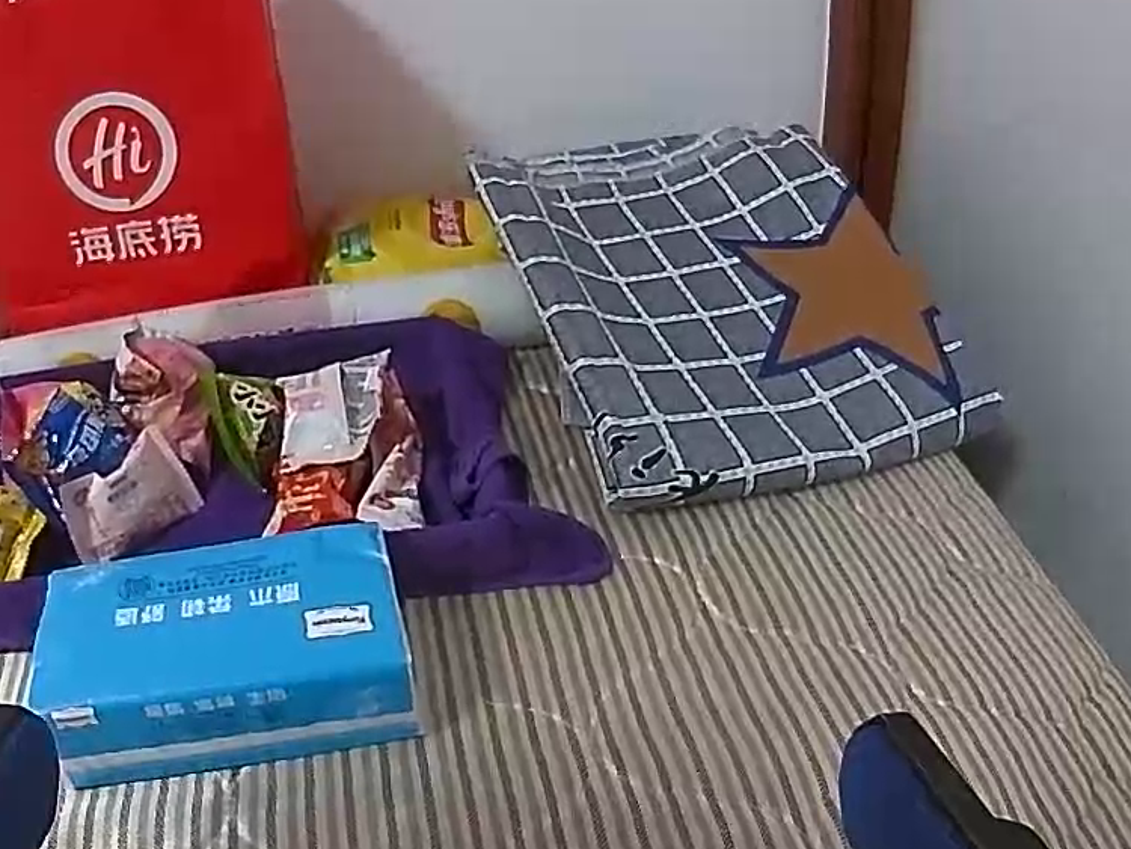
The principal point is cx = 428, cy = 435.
1. Give the 3D coordinates of the blue tissue pack relative to the camera origin, in centimeters, with the axis convention x right, y down, z forward.
(-8.5, 7.9, 34.8)
